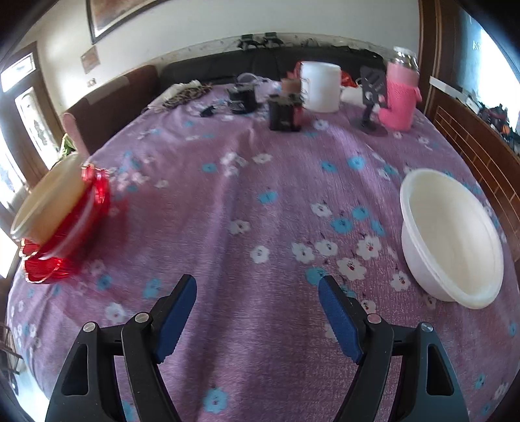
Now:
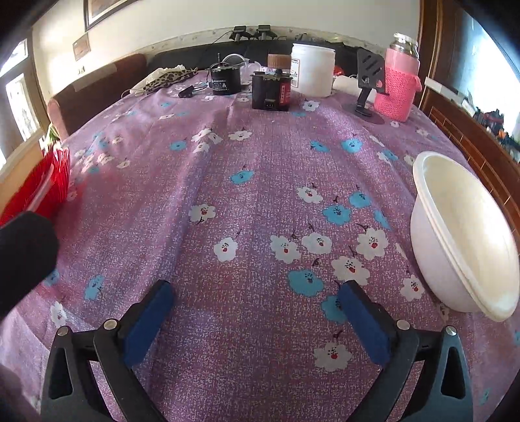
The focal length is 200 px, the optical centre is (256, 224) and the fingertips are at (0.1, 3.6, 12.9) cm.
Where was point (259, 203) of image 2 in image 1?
[282, 218]
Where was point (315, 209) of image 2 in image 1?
[325, 222]
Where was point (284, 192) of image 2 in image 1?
[301, 209]
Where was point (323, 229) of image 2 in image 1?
[331, 237]
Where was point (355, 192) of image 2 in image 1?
[357, 206]
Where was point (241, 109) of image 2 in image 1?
[260, 131]
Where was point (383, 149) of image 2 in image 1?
[383, 165]
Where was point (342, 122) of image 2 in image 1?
[348, 140]
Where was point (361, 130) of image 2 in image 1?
[365, 148]
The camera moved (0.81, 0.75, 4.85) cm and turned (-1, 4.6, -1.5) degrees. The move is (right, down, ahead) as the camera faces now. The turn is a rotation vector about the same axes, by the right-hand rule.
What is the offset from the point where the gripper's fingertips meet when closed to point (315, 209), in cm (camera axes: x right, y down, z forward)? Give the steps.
Match in image 1: (325, 222)
Lens distortion: small
Corrected for the turn = (325, 222) rotated by (1, -4.6, 1.5) degrees = (308, 220)
Shift in y = 220 - 209 = 11 px
Pixels from centre = 220 - 224 = -4 px
Depth = (focal length * move down - pixels from centre * move ahead) / shift = (200 * 0.75 - (-4) * 4.85) / 11 = (150 - (-19.4)) / 11 = 169.4 / 11 = 15.4 cm
Right of the camera: about 4.7 cm
Down from the camera: about -1.2 cm
From the fingertips = (right, down, depth) - fingertips = (4.7, -1.2, 15.4) - (0.1, 3.6, 12.9) = (4.6, -4.8, 2.5) cm
Would closing now pinch that exact spot? no
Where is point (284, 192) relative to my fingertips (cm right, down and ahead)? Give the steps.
Match in image 1: (301, 209)
Lens distortion: small
Corrected for the turn = (301, 209) rotated by (1, -4.6, 1.5) degrees = (285, 207)
Shift in y = 207 - 192 = 15 px
Pixels from centre = 207 - 224 = -17 px
Depth = (focal length * move down - pixels from centre * move ahead) / shift = (200 * 0.75 - (-17) * 4.85) / 15 = (150 - (-82.45)) / 15 = 232.45 / 15 = 15.5 cm
Right of the camera = (x - centre x) * depth / focal length = (284 - 256) * 15.5 / 200 = 2.2 cm
Down from the camera = (y - centre y) * depth / focal length = (192 - 224) * 15.5 / 200 = -2.5 cm
From the fingertips = (right, down, depth) - fingertips = (2.2, -2.5, 15.5) - (0.1, 3.6, 12.9) = (2.1, -6.1, 2.6) cm
Would closing now pinch that exact spot? no
